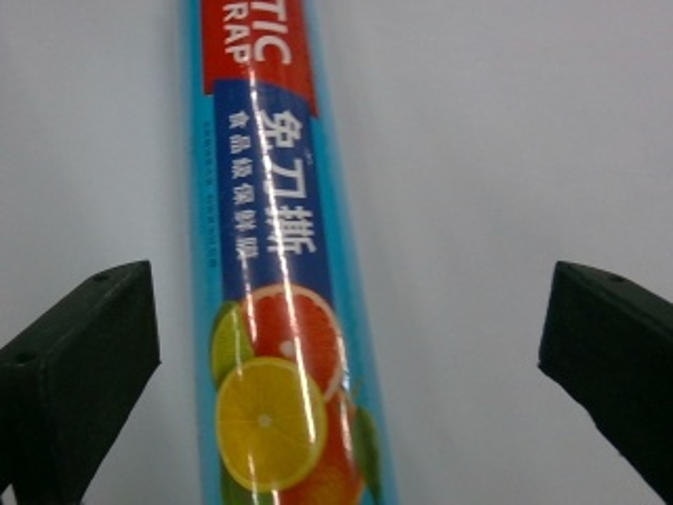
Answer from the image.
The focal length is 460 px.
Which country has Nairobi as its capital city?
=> Nairobi is the capital of Kenya.
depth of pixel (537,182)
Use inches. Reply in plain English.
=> Estimated at 9.0 inches.
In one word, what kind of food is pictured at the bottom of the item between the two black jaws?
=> Fruit
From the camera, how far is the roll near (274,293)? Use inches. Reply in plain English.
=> Its depth is about 5.0 inches.
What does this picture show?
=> A long blue package of plastic wrap, with red and dark blue labels and printed citrus, lies on a plain pale surface between two black gripper jaws.
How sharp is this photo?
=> It is somewhat soft and grainy, without crisp detail.
